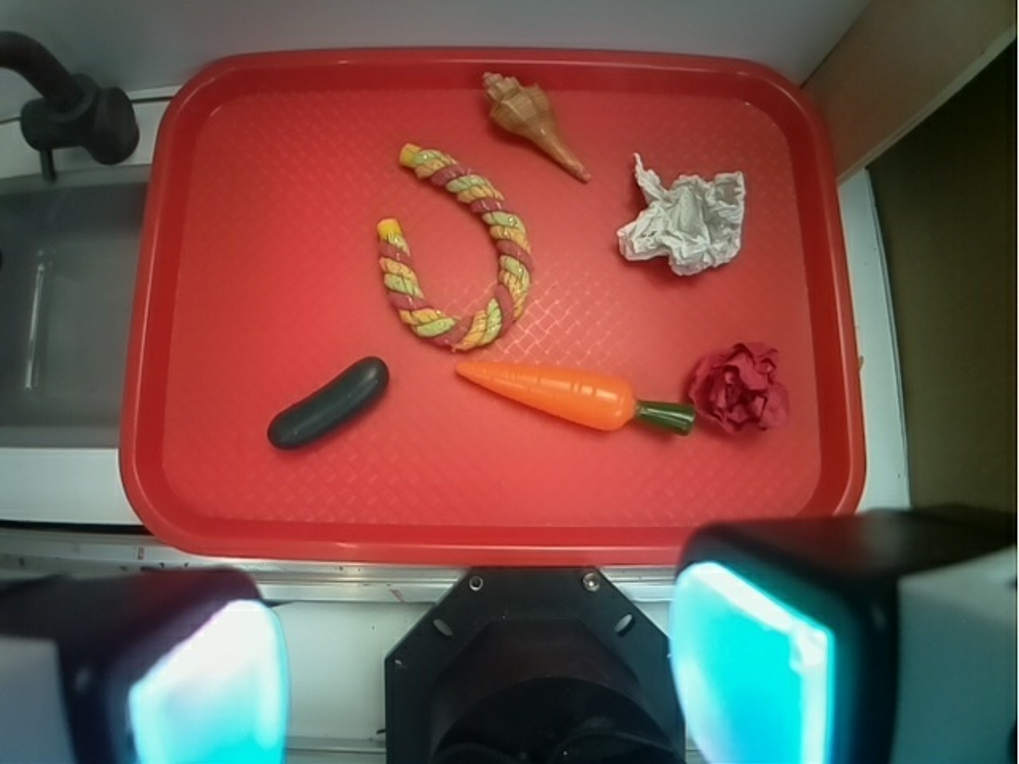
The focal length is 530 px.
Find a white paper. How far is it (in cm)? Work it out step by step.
Location: (687, 218)
Edge pixels: (641, 212), (743, 229)
Apparent size = √((743 − 641)² + (229 − 212)²) = 103 px
Actual size ≈ 5.2 cm
Depth = focal length × actual size ÷ apparent size = 530 × 5.2 ÷ 103 = 26.8 cm
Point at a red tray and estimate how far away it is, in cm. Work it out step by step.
Location: (207, 476)
Edge pixels: (134, 307), (849, 307)
Apparent size = 849 − 134 = 715 px
Actual size ≈ 39.1 cm
Depth = focal length × actual size ÷ apparent size = 530 × 39.1 ÷ 715 = 29.0 cm
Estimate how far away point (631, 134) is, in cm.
30.7
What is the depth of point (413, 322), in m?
0.274
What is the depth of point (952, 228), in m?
0.259
